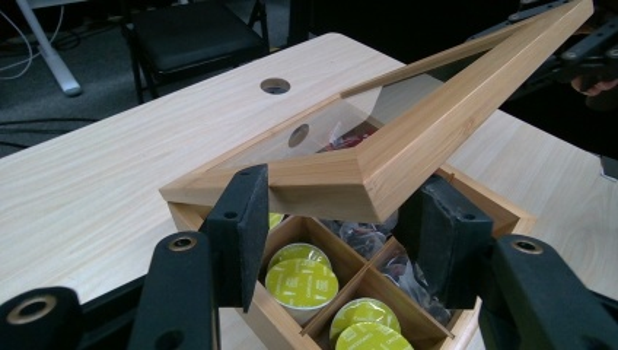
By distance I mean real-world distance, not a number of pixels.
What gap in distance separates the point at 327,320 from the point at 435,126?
7.16 inches

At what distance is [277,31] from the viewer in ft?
6.44

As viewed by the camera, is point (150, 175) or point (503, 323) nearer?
point (503, 323)

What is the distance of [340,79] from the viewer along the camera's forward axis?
0.55 metres

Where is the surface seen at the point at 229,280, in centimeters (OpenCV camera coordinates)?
(-1.9, 2.5, 7.4)

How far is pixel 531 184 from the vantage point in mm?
415

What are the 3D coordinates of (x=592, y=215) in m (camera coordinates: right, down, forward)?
(0.350, 0.050, 0.388)

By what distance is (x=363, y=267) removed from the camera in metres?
0.23

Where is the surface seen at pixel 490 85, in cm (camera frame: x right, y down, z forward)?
(7.3, -3.6, 12.7)

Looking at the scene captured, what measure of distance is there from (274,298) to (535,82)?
0.24 metres

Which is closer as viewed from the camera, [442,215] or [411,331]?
[442,215]

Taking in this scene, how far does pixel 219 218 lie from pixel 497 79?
127 mm

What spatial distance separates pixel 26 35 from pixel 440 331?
2.32 meters

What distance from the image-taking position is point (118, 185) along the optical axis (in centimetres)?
35.8

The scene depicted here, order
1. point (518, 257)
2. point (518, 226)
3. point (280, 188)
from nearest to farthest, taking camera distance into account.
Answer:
point (518, 257), point (280, 188), point (518, 226)

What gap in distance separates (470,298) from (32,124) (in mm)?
1745

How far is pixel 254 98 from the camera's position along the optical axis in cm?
49.5

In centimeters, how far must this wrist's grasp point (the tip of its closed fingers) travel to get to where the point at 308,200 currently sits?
1.5

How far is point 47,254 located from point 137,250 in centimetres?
8.1

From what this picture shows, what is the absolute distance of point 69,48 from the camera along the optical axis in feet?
5.69

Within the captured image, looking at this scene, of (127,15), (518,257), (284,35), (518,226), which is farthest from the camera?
(284,35)

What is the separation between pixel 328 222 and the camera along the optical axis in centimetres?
27.7

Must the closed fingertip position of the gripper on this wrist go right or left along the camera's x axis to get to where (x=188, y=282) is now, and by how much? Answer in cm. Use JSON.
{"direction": "left", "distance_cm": 3.2}

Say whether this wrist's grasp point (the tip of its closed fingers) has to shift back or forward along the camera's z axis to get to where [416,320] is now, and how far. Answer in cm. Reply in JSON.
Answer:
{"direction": "forward", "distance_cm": 10.8}

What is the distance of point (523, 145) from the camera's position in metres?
0.47

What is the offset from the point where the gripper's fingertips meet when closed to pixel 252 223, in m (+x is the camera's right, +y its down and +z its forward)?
(-0.024, 0.005, -0.033)
